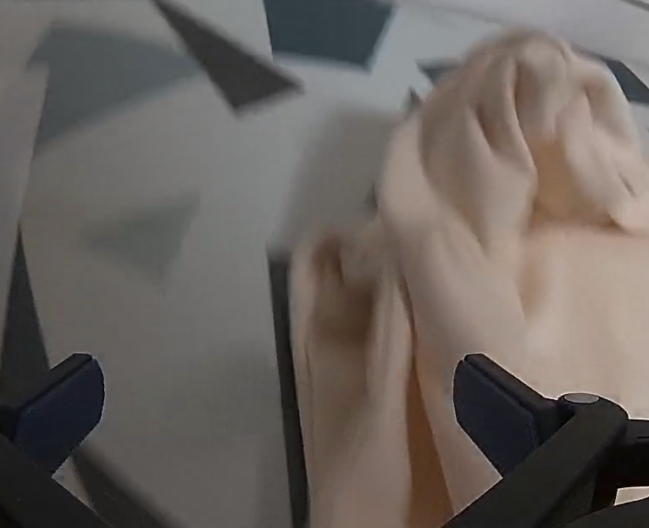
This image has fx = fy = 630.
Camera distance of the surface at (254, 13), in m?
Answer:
That's 0.410 m.
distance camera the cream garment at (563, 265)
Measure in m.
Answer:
0.329 m.
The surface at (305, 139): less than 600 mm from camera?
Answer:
Yes.
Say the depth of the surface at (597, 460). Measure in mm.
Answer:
I'd estimate 83 mm.
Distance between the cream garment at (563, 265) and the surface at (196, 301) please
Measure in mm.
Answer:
That's roughly 197 mm.
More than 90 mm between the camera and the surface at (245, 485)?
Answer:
Yes.
